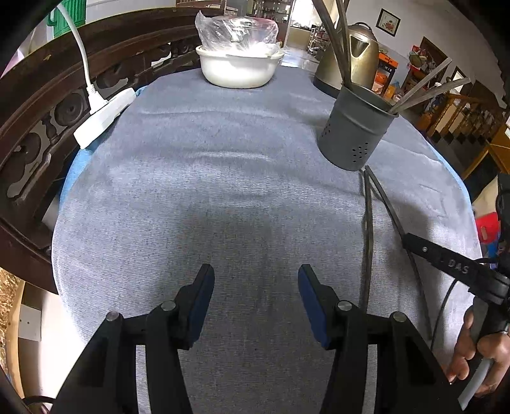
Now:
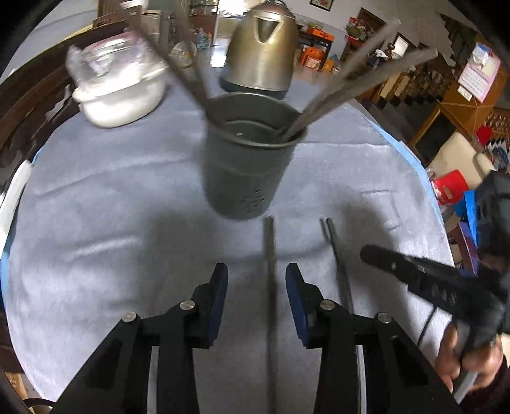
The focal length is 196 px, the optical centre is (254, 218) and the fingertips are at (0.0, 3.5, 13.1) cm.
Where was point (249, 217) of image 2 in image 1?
[350, 169]
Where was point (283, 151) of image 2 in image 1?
[387, 120]
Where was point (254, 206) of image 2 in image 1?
[359, 158]
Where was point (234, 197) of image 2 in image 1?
[349, 145]
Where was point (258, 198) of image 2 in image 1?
[364, 151]
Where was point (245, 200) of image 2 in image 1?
[356, 149]
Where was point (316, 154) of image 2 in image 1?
[389, 149]
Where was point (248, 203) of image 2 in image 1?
[357, 152]
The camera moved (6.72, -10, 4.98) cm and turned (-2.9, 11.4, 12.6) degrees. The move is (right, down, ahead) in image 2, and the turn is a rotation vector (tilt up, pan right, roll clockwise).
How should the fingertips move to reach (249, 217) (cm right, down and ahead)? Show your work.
In image 1: (350, 169)
Lens distortion: too large to triangulate
Estimated depth ~ 19.8 cm
Right of the camera = (x - centre x) * depth / focal length = (249 - 254) * 19.8 / 196 = -0.5 cm
Down from the camera = (y - centre y) * depth / focal length = (217 - 218) * 19.8 / 196 = -0.1 cm
From the fingertips = (right, down, depth) - fingertips = (-0.5, -0.1, 19.8) - (0.0, 3.5, 13.1) = (-0.5, -3.6, 6.7) cm
Would closing now pinch that exact spot? no
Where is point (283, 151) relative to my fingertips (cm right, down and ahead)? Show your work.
In image 1: (387, 120)
Lens distortion: too large to triangulate
Estimated depth ~ 12.8 cm
Right of the camera ~ 2.0 cm
Down from the camera ~ -4.6 cm
From the fingertips = (right, down, depth) - fingertips = (2.0, -4.6, 12.8) - (0.0, 3.5, 13.1) = (2.0, -8.1, -0.3) cm
Would closing now pinch that exact spot? no
